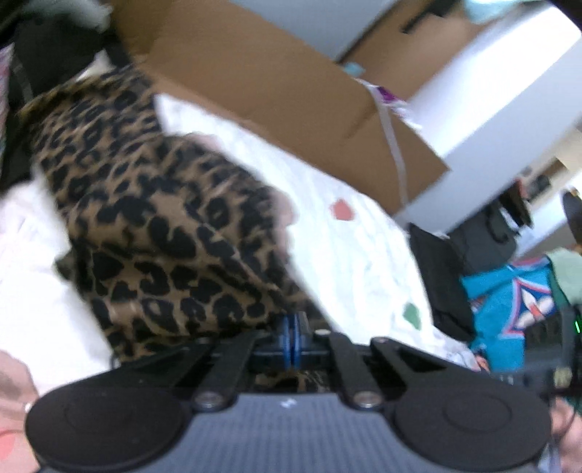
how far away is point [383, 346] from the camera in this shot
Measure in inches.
3.4
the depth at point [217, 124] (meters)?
0.381
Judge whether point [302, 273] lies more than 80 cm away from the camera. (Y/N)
N
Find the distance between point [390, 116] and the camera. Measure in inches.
17.7
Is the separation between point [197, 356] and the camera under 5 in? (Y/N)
Y
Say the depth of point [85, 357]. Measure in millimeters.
167
